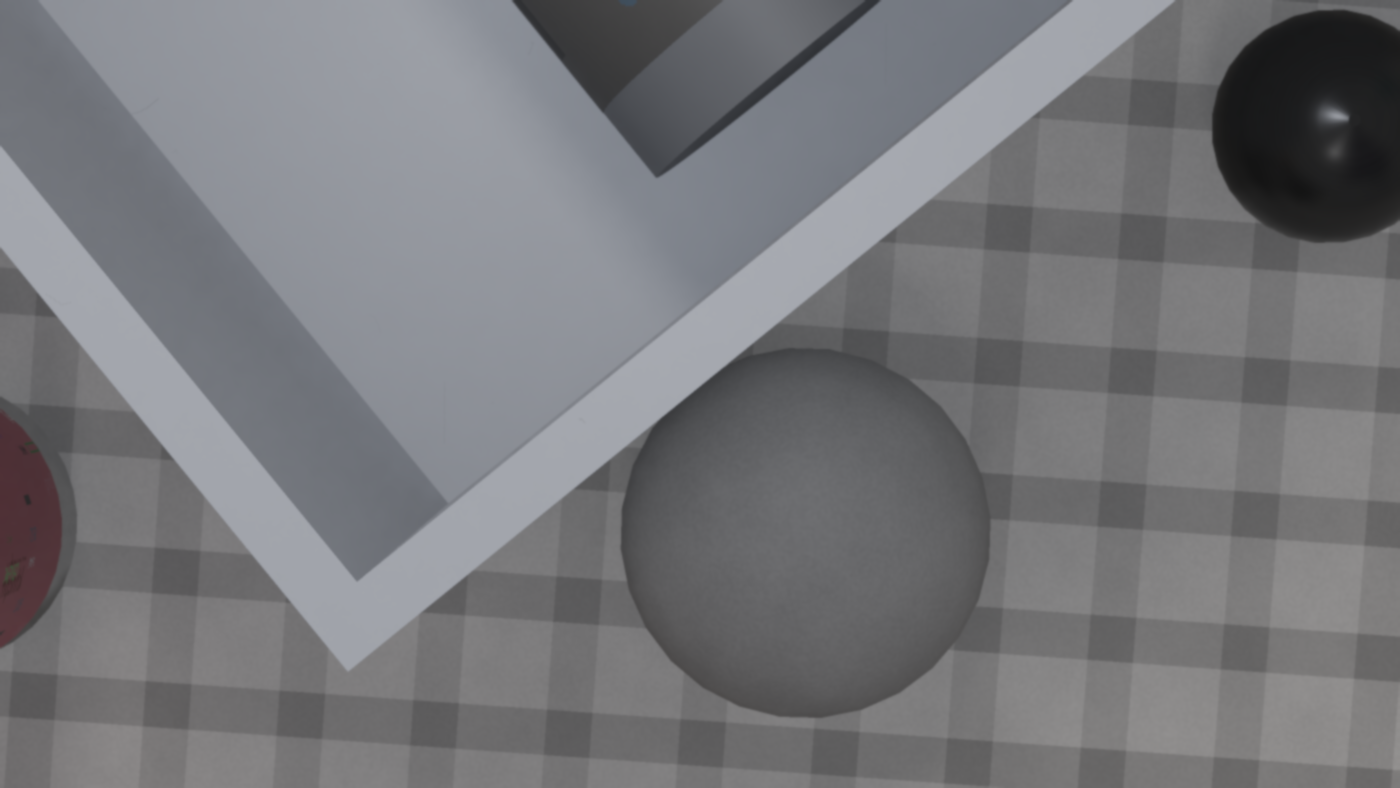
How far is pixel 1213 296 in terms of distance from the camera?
0.598 m

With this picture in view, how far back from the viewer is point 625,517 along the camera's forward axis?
55.8 cm

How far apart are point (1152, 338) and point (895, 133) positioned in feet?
0.206

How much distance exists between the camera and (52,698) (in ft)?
1.965

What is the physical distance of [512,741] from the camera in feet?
1.967

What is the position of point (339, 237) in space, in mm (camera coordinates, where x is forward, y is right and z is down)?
(594, -68, -30)

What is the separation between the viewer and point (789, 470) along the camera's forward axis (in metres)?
0.534

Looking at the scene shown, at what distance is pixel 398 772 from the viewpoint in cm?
60.0

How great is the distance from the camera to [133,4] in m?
0.592

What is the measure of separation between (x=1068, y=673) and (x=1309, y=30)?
13.0 cm

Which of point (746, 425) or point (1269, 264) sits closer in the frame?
point (746, 425)

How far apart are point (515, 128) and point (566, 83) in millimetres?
13

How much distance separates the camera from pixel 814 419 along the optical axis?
0.539 m

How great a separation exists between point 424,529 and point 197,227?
0.483ft

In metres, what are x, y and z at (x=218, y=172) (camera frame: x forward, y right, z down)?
(0.593, -0.091, -0.042)

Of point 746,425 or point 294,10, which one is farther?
point 294,10

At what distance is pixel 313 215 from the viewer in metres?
0.594

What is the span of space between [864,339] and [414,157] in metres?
0.092

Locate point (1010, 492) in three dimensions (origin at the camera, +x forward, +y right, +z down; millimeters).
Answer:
(599, 59, 19)

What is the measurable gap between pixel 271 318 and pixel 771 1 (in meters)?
0.107

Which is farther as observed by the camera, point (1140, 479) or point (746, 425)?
point (1140, 479)
